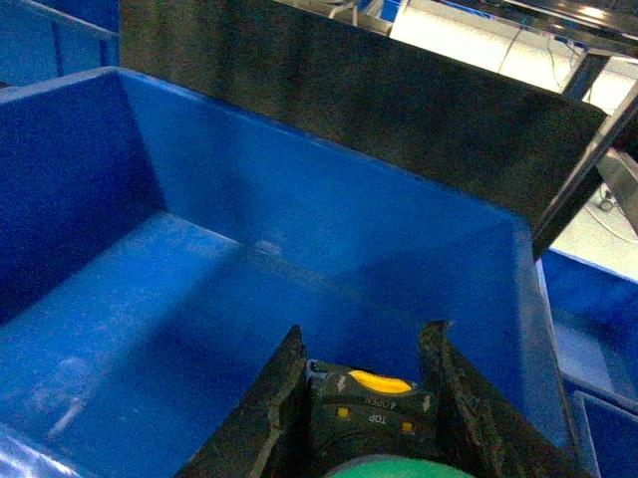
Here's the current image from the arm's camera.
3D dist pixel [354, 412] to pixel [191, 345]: 34.8cm
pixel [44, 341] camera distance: 36.6cm
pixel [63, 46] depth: 68.9cm
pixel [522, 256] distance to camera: 32.8cm
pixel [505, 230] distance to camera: 37.2cm
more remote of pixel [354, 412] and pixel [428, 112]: pixel [428, 112]
